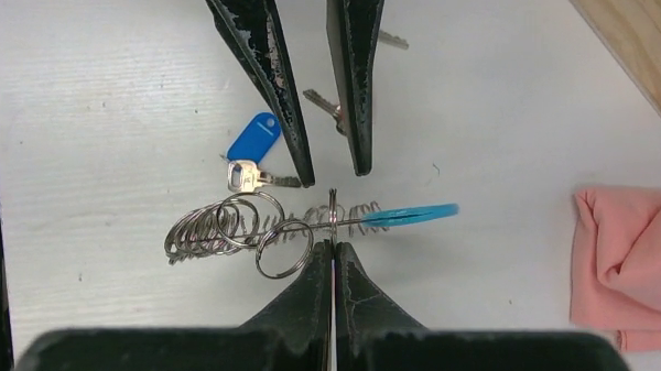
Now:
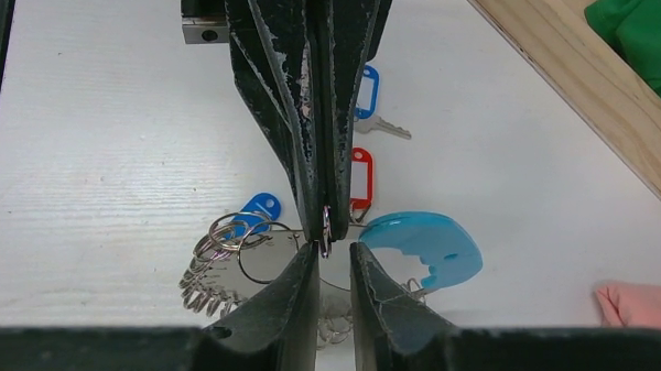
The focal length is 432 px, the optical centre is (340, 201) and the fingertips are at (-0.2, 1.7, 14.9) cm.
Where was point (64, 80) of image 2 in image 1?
out of view
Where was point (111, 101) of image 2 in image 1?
[99, 21]
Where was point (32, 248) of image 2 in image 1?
[50, 176]
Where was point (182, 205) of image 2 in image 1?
[186, 128]
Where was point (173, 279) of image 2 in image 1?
[185, 199]
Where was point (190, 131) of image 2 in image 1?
[183, 51]
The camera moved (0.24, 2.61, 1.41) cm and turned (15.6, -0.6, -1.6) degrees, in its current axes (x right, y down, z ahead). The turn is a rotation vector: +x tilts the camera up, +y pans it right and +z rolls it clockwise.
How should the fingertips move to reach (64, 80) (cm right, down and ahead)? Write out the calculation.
Same point in image 1: out of view, so can't triangulate
Estimated depth ≈ 29.9 cm
Right of the camera ≈ -19.4 cm
Down from the camera ≈ -8.5 cm
Offset = (right, down, depth) - fingertips = (-19.4, -8.5, 29.9) - (-0.2, 1.7, 14.9) = (-19.2, -10.2, 15.0) cm
Would closing now pinch that exact spot? no
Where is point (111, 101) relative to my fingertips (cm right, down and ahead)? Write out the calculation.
Same point in image 1: (99, 21)
Lens distortion: small
Without the rotation = (99, 21) rotated by (-15.6, 0.6, 1.6) degrees = (125, 142)
Parallax in y = 142 - 101 = 41 px
Pixels from centre = 142 - 201 = -59 px
Depth = (focal length × move down - pixels from centre × move ahead) / parallax = (432 × 2.61 - (-59) × 1.41) / 41 = (1127.52 - (-83.19)) / 41 = 1210.71 / 41 = 29.5 cm
Right of the camera ≈ -15.8 cm
Down from the camera ≈ -6.9 cm
Offset = (right, down, depth) - fingertips = (-15.8, -6.9, 29.5) - (-0.2, 1.7, 14.9) = (-15.6, -8.6, 14.6) cm
Would closing now pinch that exact spot? no
